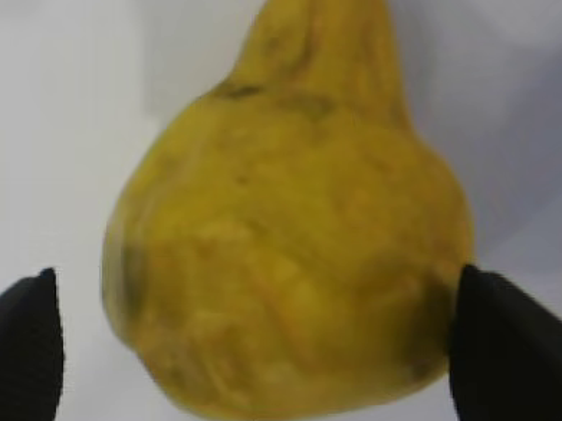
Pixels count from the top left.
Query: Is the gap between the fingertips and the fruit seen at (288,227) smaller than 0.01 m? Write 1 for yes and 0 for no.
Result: 0
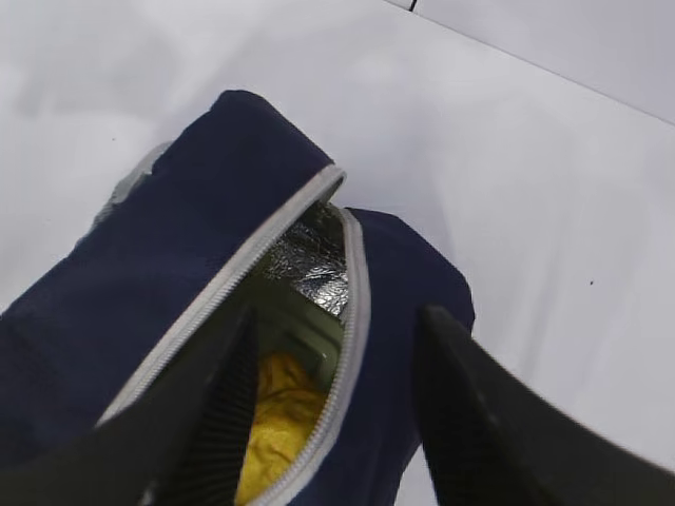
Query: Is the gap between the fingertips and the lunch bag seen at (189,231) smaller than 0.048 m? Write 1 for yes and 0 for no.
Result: 0
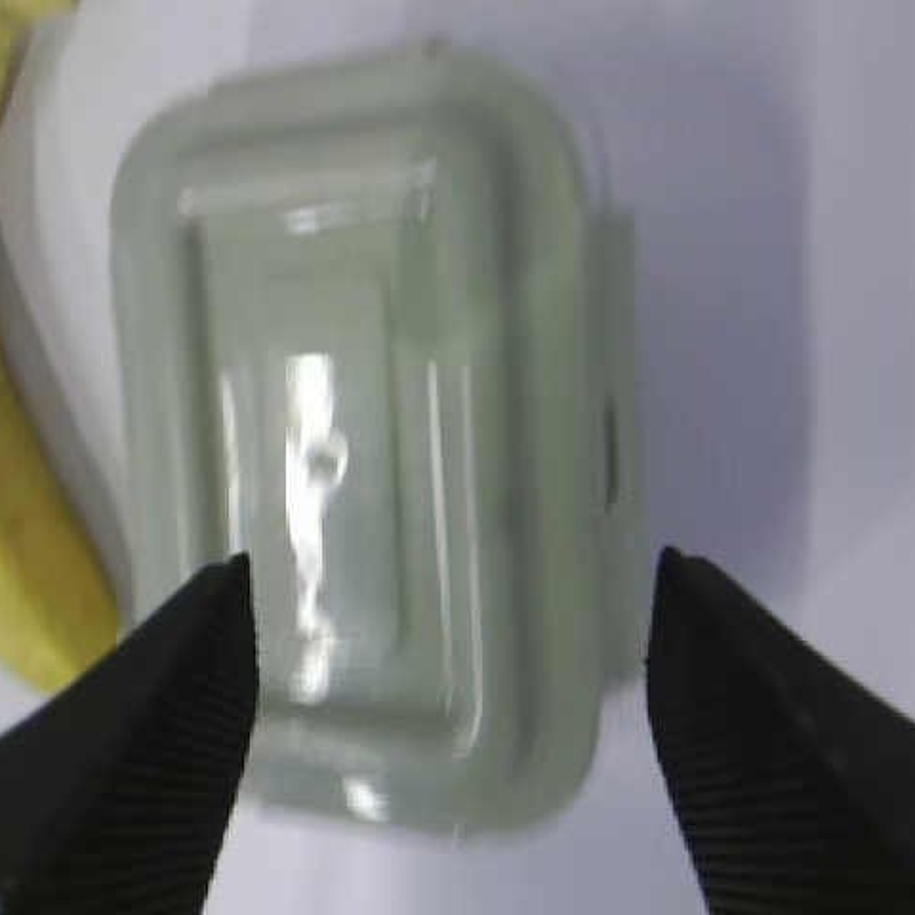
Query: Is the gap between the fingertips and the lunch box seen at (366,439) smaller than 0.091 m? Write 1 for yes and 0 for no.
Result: 1
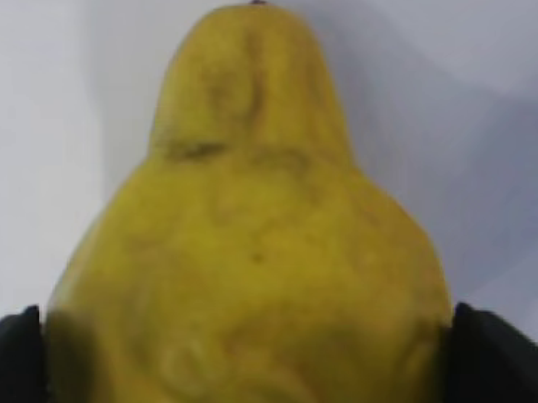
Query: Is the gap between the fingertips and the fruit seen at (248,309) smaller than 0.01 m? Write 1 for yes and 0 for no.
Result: 0
